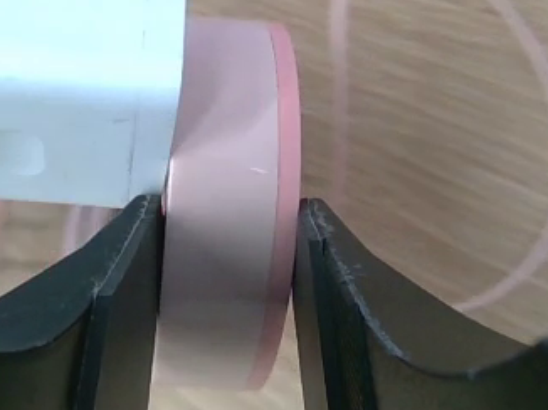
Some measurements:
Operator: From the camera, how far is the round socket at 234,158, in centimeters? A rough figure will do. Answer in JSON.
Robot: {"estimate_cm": 13}
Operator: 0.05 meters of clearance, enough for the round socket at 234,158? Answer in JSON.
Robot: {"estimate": true}
